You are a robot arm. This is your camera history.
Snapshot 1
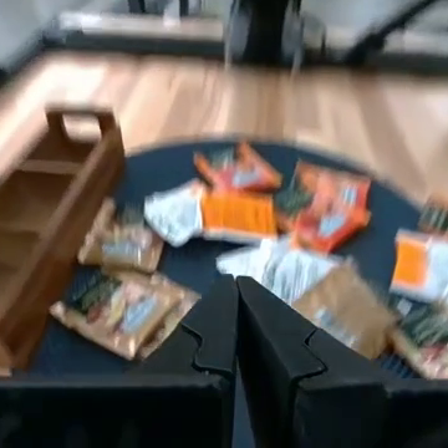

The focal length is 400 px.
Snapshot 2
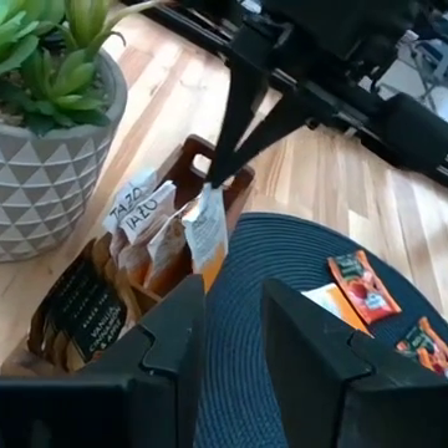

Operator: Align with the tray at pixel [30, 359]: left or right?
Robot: left
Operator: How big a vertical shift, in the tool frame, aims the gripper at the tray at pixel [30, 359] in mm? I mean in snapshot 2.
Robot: 72 down
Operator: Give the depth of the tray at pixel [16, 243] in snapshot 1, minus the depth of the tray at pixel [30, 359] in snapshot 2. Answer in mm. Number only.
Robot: 104
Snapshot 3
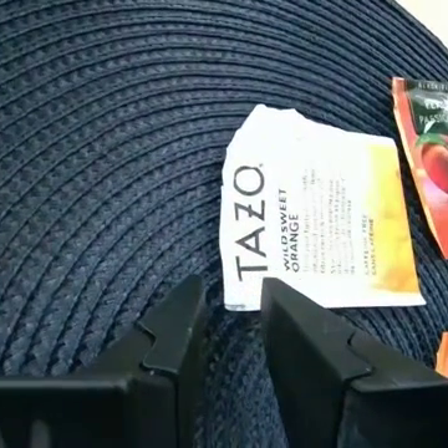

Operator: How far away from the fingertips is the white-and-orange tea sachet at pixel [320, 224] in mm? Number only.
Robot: 38
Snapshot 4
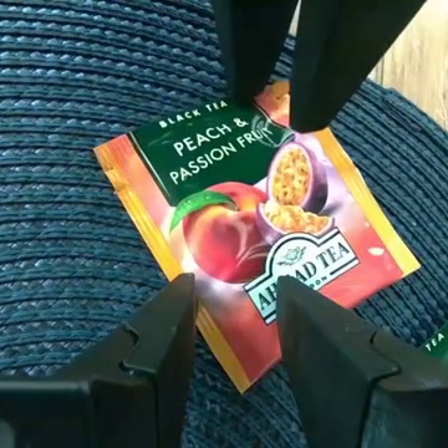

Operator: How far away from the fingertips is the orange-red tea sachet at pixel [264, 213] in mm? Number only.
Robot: 24
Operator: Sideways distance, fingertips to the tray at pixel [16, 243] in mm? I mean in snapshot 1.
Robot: 151 left
